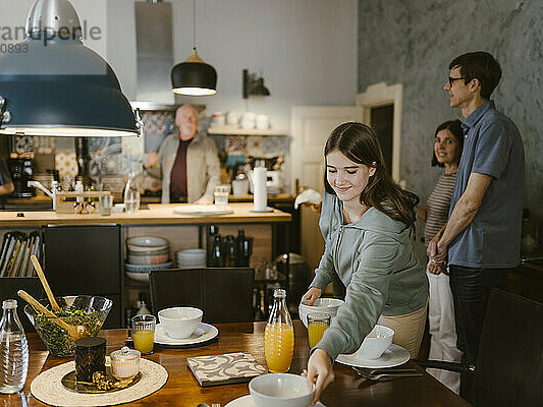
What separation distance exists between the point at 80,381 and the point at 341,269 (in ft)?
3.32

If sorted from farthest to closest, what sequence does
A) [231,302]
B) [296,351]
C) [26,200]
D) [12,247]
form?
[26,200]
[12,247]
[231,302]
[296,351]

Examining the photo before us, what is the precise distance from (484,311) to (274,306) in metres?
1.53

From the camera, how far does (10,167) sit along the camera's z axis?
612 cm

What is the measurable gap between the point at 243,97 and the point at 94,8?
1964 millimetres

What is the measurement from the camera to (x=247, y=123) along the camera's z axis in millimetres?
6402

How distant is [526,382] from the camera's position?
68.5 inches

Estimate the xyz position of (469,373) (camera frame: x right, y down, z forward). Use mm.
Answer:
(973, 840, 2843)

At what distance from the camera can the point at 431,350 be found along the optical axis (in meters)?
3.59

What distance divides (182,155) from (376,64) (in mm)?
2334

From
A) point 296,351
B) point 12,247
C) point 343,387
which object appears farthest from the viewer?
point 12,247

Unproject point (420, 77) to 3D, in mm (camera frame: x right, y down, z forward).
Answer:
(1340, -1134, 5195)

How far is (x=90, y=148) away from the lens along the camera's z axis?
642cm

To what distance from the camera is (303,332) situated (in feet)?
6.83

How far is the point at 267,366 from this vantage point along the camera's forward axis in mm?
1749

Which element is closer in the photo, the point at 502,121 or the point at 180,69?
the point at 502,121

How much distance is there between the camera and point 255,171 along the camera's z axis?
409cm

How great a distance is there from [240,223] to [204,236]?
0.32 metres

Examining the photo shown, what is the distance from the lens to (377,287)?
5.81 ft

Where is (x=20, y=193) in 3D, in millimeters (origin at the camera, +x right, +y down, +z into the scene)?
(-2649, -102, 5997)

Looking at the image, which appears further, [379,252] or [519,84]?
[519,84]

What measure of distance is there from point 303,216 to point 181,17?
2661 mm
